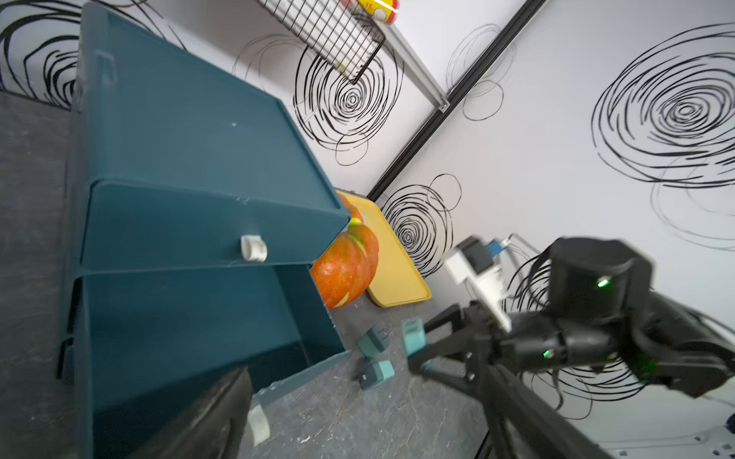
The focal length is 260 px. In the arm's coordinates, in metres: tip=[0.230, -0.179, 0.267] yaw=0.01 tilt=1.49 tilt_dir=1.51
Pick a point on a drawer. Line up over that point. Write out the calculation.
Drawer: at (164, 329)
Spot straight below the gripper: (303, 423)
Gap right in the picture: about -0.078 m
Gap up in the picture: about 0.092 m
Picture right, in the arm's axes = (cos(yaw), sin(yaw)) = (cos(0.01), sin(0.01)) = (1.000, 0.010)
Picture up, in the arm's axes = (-sin(yaw), cos(yaw)) = (-0.010, 1.000)
Move = gap right * picture right + gap up * picture up = -0.078 * (1.000, 0.010) + 0.092 * (-0.010, 1.000) = (-0.079, 0.091) m
New position = tip + move = (0.230, -0.179) + (-0.079, 0.091) = (0.151, -0.088) m
Distance to move = sqrt((-0.079)^2 + 0.091^2) = 0.121 m
Lined up before moving (within 0.02 m)? 0.121 >= 0.02, so no
